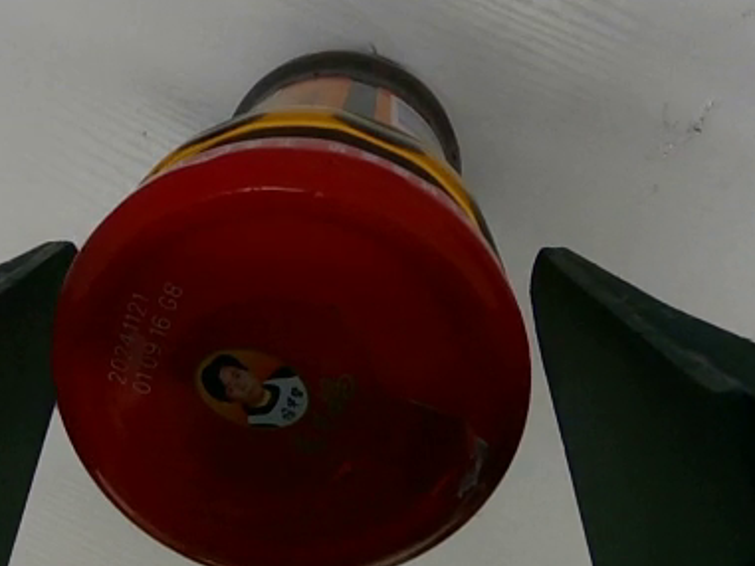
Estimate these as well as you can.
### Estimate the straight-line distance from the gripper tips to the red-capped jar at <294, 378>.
Roughly 4.7 cm.

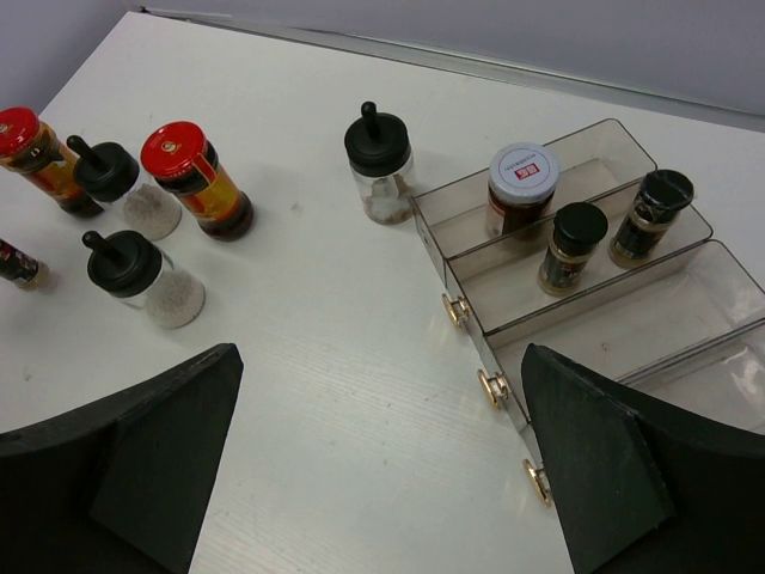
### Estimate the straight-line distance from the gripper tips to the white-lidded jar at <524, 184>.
Roughly 31.1 cm.

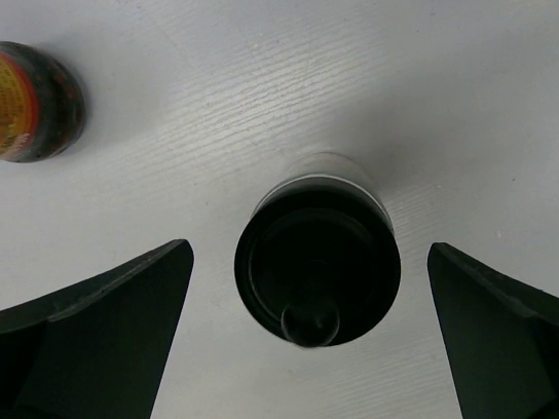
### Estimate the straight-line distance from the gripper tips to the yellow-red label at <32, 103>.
Roughly 16.1 cm.

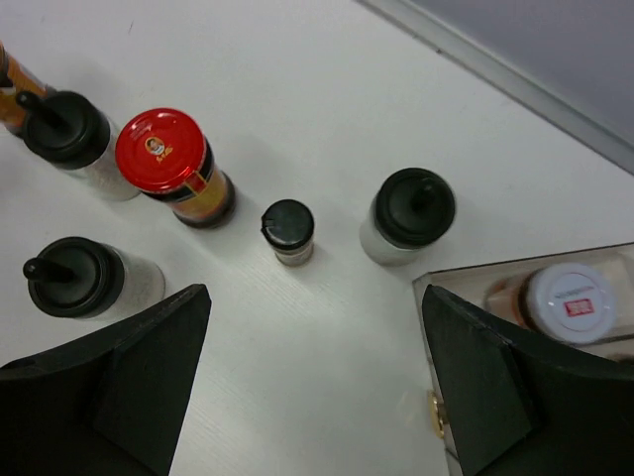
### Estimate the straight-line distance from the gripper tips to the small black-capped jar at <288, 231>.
Roughly 15.2 cm.

